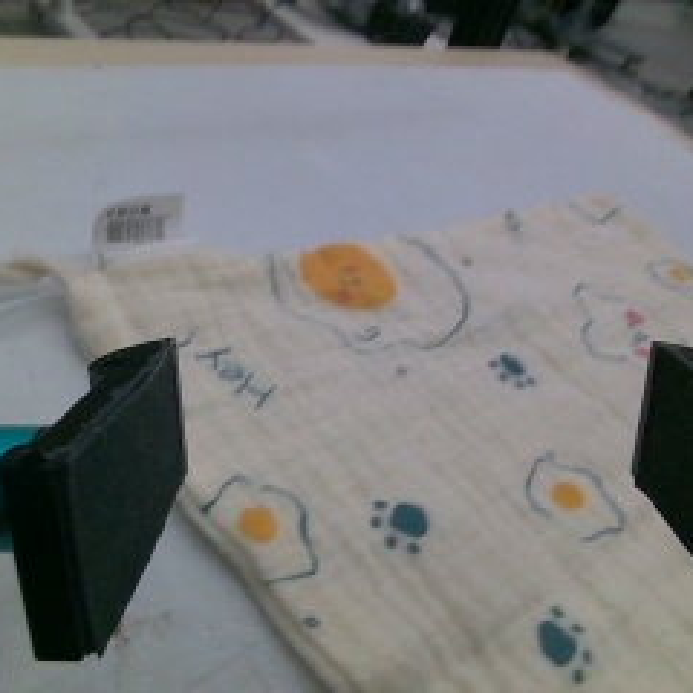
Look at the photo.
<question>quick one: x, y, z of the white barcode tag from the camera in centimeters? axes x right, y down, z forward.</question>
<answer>(-7.1, -4.2, 21.2)</answer>
